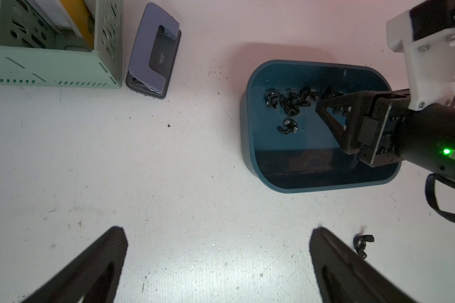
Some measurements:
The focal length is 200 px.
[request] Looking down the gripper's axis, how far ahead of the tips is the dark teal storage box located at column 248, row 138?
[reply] Roughly 6.1 in
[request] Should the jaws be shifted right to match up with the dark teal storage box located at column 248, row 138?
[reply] Yes
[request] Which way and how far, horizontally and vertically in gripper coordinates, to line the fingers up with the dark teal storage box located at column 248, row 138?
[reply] Right: 1.6 in, down: 1.4 in
